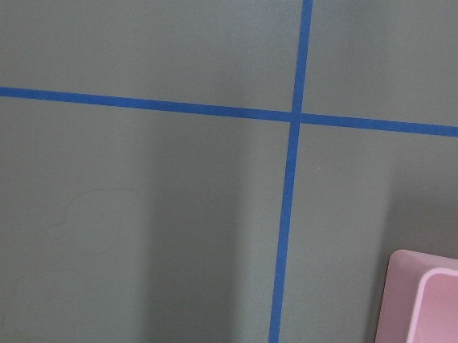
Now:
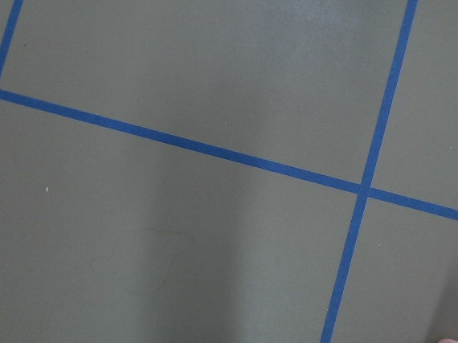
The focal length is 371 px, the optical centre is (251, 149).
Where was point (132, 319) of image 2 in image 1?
[93, 277]
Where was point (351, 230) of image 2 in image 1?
[289, 158]
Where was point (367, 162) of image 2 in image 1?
[294, 90]
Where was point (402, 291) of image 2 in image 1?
[348, 209]
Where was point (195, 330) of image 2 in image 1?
[155, 279]
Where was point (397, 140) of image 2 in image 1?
[320, 64]
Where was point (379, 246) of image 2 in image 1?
[319, 169]
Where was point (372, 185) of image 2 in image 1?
[302, 111]
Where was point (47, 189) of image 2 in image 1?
out of view
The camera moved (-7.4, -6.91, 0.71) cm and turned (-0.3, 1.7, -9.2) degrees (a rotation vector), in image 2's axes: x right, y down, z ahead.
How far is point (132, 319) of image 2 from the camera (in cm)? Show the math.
In image 1: (93, 277)
Lens distortion: small
Corrected for the turn = (93, 277) rotated by (0.3, -1.7, 9.2) degrees = (62, 249)
Disparity in x = 62 - 132 = -70 px
Pixels from centre = 62 - 251 = -189 px
Depth = (focal length × move right - pixels from centre × move ahead) / disparity = (371 × (-7.4) - (-189) × 0.71) / (-70) = (-2745.4 - (-134.19)) / (-70) = -2611.21 / (-70) = 37.3 cm
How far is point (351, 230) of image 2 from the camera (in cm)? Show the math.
In image 1: (289, 158)
Lens distortion: small
Corrected for the turn = (289, 158) rotated by (0.3, -1.7, 9.2) degrees = (276, 161)
Disparity in x = 276 - 351 = -75 px
Pixels from centre = 276 - 251 = 25 px
Depth = (focal length × move right - pixels from centre × move ahead) / disparity = (371 × (-7.4) - 25 × 0.71) / (-75) = (-2745.4 - 17.75) / (-75) = -2763.15 / (-75) = 36.8 cm
